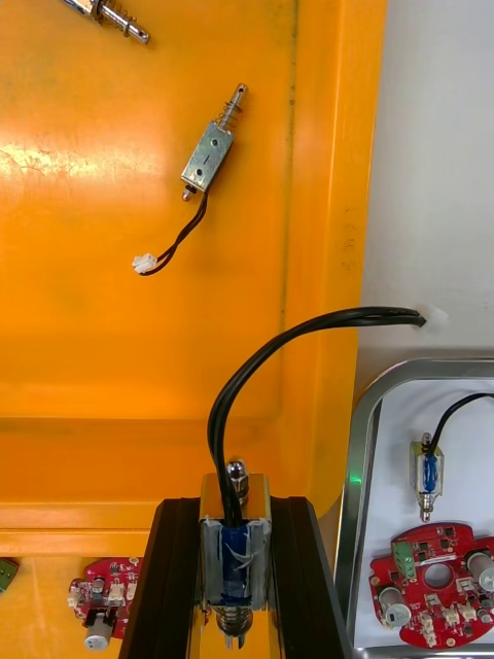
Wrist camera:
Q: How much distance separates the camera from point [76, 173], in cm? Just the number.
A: 20
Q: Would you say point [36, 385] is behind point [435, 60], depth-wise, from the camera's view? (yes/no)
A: Yes
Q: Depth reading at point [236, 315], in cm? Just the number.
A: 23
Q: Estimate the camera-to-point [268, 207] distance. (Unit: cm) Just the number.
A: 21
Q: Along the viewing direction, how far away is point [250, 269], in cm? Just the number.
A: 22
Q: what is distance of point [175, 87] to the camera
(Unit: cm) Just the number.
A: 19
